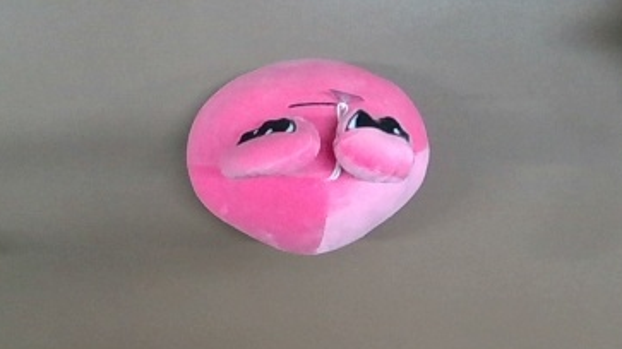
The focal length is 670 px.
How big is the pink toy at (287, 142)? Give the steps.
Actual span ≈ 17.5 cm
Opposite edges: (208, 103), (405, 201)
Span in pixels = √((405 − 208)² + (201 − 103)²) = 220 px
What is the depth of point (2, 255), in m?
0.621
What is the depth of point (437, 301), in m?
0.625
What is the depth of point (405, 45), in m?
0.579
